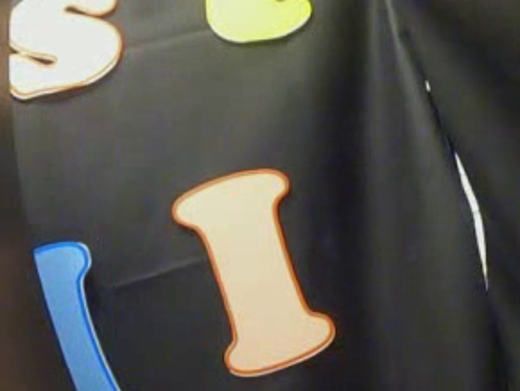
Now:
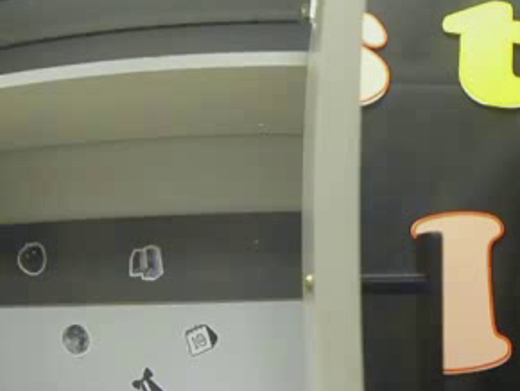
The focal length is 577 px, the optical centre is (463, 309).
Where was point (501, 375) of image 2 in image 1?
[332, 360]
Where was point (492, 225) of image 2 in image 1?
[272, 181]
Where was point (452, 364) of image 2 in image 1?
[257, 363]
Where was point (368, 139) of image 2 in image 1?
[109, 115]
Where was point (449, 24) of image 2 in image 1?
out of view
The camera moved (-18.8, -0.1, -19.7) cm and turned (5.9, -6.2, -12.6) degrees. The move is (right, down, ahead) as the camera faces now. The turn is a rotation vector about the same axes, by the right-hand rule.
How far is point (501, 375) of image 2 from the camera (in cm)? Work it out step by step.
In image 1: (332, 360)
Lens distortion: too large to triangulate
Estimated depth ≈ 101.6 cm
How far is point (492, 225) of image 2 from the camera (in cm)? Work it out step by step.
In image 1: (272, 181)
Lens distortion: too large to triangulate
Estimated depth ≈ 99.8 cm
